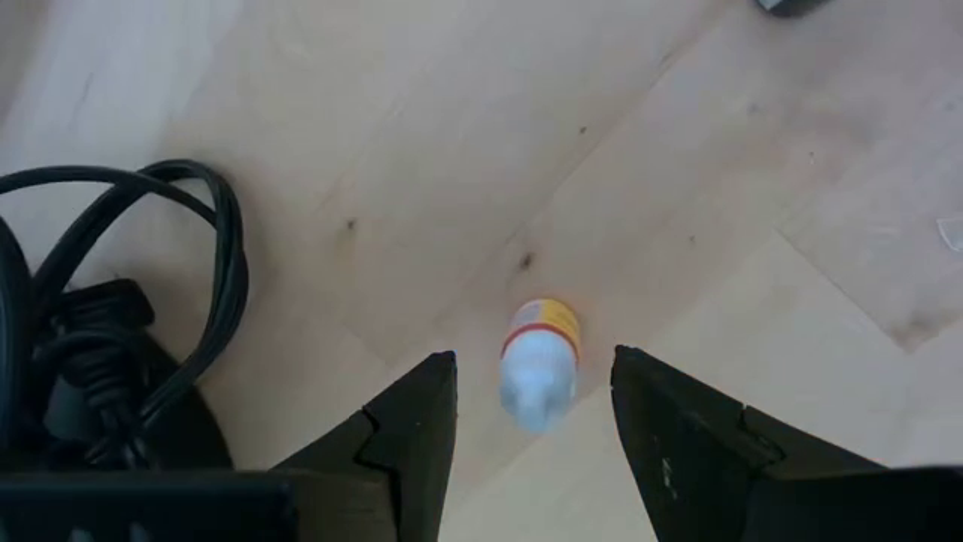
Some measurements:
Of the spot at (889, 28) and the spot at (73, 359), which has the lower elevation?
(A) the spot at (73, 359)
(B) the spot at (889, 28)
(B) the spot at (889, 28)
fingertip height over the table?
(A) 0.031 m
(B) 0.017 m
(A) 0.031 m
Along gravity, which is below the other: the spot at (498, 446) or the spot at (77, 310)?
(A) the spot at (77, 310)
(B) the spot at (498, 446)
(B) the spot at (498, 446)
